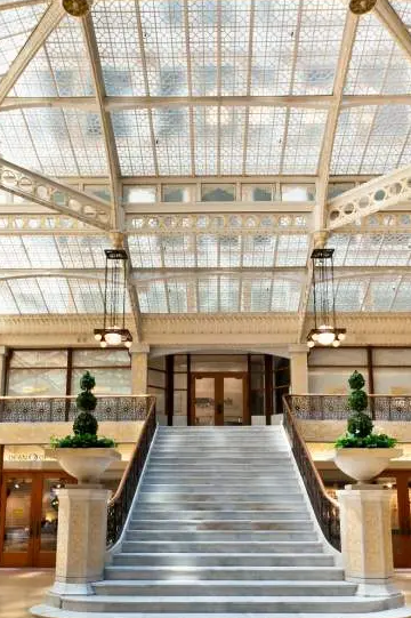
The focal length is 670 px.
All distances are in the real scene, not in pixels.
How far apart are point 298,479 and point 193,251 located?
7169 mm

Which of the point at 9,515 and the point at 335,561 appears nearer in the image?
the point at 335,561

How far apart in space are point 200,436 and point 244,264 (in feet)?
16.0

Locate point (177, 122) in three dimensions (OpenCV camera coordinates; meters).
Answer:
(-0.60, -4.00, 14.38)

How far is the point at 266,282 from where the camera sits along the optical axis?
1824 centimetres

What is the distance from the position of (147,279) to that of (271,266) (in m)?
3.26

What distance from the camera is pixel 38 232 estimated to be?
1510 cm

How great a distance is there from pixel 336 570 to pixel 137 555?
2652 millimetres

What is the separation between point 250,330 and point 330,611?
12.1 metres

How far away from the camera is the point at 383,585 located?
7841 millimetres

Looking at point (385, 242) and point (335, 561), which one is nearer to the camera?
point (335, 561)

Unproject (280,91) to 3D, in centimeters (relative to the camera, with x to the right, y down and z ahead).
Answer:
(151, -438, 1351)

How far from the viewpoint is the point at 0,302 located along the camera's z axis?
1881 centimetres

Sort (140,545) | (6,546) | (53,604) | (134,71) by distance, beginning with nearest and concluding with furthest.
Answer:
(53,604), (140,545), (134,71), (6,546)

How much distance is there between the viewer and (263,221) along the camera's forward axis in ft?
52.1

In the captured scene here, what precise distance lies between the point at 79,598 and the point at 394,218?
10985 mm

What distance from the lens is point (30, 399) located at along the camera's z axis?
54.9 ft

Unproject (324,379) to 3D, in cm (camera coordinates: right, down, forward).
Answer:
(350, 207, 1942)

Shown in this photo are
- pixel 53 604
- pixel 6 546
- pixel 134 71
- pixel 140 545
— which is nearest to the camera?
pixel 53 604

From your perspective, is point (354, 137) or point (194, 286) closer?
point (354, 137)

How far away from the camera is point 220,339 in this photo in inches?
754

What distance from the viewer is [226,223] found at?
1555cm

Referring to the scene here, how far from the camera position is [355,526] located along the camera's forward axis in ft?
26.5
